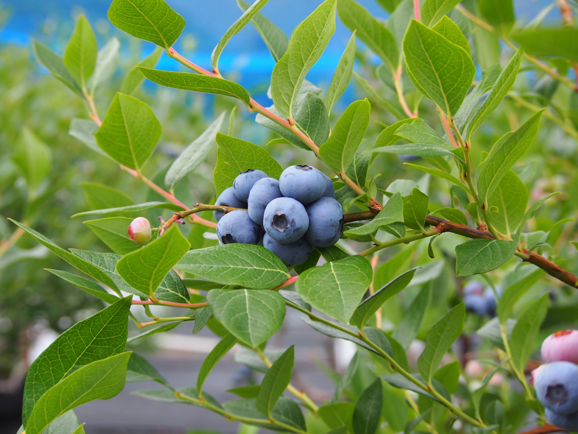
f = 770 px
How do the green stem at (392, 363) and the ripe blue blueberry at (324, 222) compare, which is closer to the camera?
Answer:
ripe blue blueberry
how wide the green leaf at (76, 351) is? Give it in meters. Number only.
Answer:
0.021
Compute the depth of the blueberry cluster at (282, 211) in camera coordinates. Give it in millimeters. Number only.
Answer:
211
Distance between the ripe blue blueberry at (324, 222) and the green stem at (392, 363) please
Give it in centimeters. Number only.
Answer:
7.2
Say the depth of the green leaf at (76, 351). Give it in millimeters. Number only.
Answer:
212
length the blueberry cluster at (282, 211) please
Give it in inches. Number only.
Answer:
1.4
